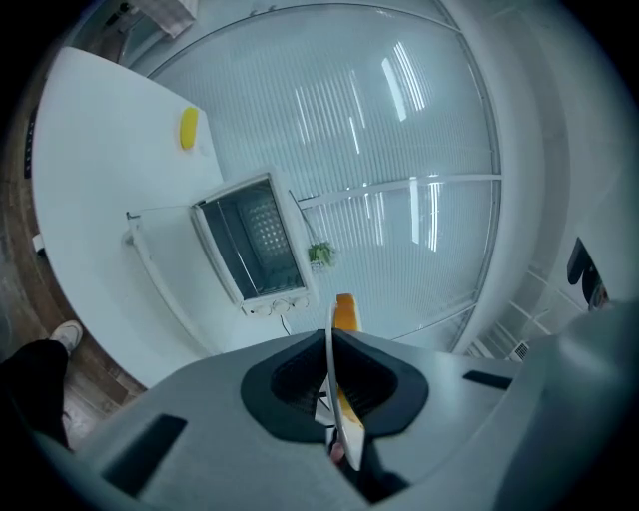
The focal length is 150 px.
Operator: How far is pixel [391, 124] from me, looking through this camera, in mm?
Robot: Its depth is about 401 mm.
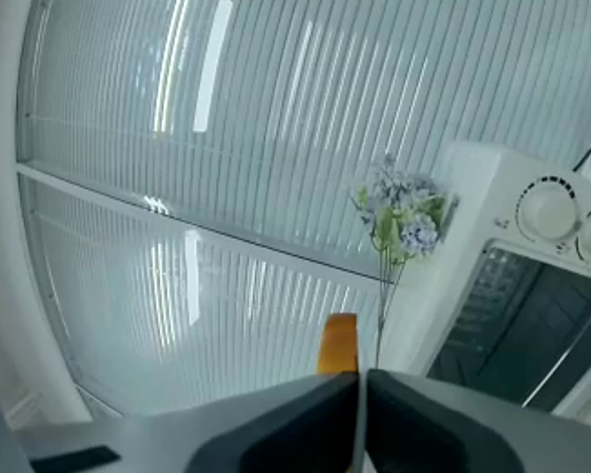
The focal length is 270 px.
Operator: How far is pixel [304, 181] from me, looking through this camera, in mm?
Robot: Its depth is about 438 mm.
